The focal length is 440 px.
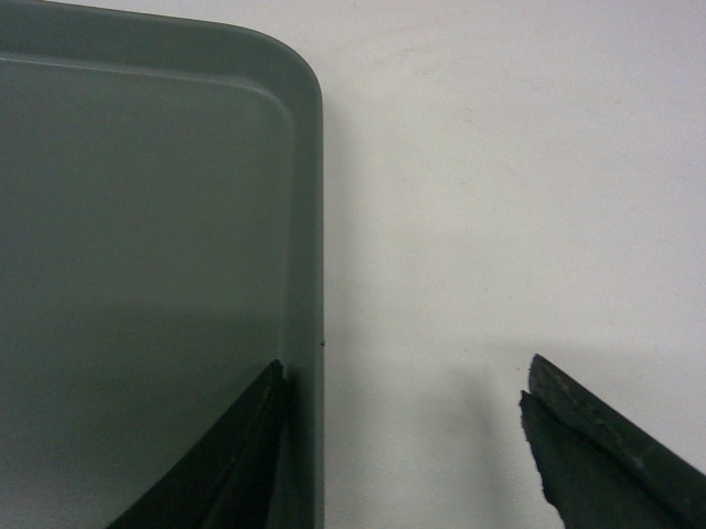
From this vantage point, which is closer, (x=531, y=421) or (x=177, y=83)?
(x=531, y=421)

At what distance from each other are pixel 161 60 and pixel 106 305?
0.285 ft

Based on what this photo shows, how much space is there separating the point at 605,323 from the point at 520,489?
5.6 centimetres

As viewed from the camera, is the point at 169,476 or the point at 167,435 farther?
the point at 167,435

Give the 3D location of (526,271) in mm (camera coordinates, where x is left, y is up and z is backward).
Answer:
(-51, -1, -134)

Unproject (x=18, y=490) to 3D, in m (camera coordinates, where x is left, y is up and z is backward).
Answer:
(0.068, -0.044, -0.087)

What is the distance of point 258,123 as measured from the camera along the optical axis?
5.61 inches

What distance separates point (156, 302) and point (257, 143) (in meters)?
0.059

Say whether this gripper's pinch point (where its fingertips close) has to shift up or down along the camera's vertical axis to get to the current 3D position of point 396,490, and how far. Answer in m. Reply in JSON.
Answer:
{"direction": "down", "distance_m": 0.028}

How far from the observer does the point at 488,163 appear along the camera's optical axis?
0.156 m

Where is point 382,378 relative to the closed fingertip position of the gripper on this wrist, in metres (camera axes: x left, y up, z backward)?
(0.003, -0.005, -0.010)

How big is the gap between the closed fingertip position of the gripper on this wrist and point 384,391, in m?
0.011

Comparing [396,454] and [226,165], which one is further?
[226,165]

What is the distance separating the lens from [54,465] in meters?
0.089

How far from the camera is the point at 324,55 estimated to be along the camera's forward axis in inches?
6.92

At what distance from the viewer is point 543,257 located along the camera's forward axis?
138 millimetres

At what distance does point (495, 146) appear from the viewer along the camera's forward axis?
6.36 inches

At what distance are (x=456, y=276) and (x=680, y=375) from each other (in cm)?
6.9

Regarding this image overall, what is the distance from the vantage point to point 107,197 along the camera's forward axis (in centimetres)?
12.2

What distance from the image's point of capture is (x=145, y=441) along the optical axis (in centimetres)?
9.5

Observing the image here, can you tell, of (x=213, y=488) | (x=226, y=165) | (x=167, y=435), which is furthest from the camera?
(x=226, y=165)

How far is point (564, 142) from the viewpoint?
0.168 meters

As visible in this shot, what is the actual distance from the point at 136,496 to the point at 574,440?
8.6cm

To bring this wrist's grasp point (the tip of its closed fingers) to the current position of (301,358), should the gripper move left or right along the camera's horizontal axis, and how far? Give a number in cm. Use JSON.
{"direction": "left", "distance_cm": 2.2}

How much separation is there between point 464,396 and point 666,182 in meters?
0.123

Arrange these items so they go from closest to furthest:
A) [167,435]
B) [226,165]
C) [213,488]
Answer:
1. [213,488]
2. [167,435]
3. [226,165]

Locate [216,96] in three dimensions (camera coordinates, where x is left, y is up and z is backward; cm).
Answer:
(4.7, 5.8, -14.6)
